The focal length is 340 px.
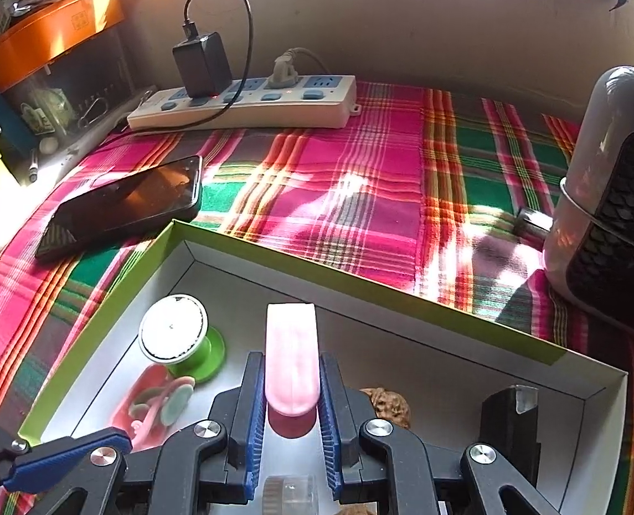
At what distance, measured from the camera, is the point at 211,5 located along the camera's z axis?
0.362 meters

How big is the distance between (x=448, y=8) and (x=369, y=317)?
0.359 m

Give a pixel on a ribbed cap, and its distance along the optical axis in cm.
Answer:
(273,509), 9.2 cm

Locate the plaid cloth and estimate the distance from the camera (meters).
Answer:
(346, 194), 0.229 meters

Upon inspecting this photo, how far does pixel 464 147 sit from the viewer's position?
262 mm

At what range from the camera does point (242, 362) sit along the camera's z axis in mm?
156

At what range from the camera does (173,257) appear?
0.599 ft

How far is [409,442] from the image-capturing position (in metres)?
0.072

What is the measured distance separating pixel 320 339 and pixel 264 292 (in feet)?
0.134

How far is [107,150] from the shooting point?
1.122 ft

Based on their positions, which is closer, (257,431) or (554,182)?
(257,431)

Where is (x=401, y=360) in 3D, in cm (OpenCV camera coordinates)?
(3.9, 4.7, 14.9)

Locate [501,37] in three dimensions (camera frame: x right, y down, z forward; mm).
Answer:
(215, -251, 285)

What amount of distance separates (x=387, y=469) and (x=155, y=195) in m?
0.243

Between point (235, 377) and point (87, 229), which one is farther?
point (87, 229)

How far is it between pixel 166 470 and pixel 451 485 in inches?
2.57

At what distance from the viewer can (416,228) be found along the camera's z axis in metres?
0.204

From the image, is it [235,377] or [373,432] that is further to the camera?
[235,377]

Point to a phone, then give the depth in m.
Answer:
[124,205], 0.237 m

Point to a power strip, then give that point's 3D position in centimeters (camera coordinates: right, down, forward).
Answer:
[246, 100], at (-6.5, -15.3, 30.0)

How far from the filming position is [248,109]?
0.296m
